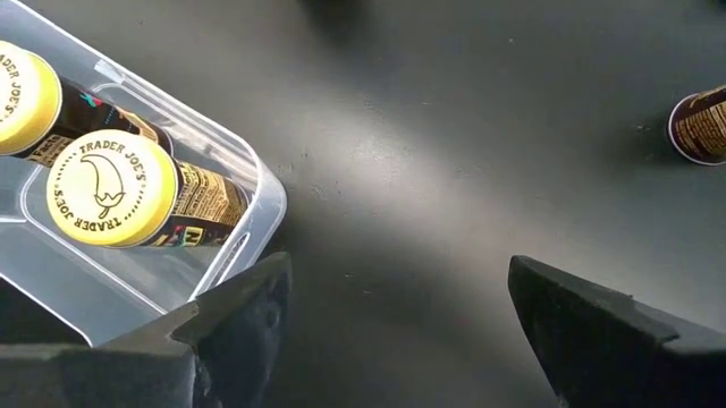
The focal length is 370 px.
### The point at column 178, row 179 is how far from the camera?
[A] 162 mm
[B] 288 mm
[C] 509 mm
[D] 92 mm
[A]

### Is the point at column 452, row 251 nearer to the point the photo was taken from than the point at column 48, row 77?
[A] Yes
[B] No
[B]

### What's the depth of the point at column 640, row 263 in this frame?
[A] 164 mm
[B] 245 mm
[B]

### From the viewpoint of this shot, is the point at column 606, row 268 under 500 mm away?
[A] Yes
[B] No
[A]

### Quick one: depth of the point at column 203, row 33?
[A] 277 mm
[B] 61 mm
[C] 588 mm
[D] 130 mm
[A]

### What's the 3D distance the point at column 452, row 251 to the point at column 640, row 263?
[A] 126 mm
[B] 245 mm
[A]

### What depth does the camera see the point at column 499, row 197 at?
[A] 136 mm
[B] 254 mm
[B]

